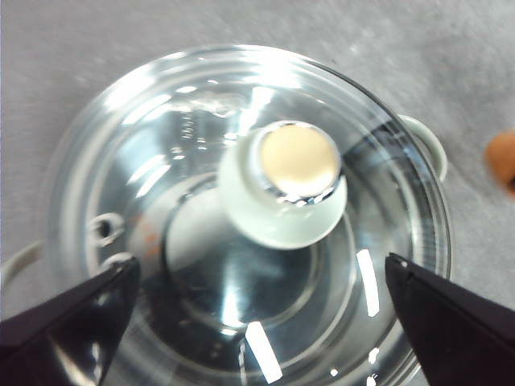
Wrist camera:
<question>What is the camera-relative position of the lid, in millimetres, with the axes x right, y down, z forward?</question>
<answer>(-10, 12, 180)</answer>
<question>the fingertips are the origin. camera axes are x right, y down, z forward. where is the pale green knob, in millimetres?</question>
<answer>(17, -40, 38)</answer>
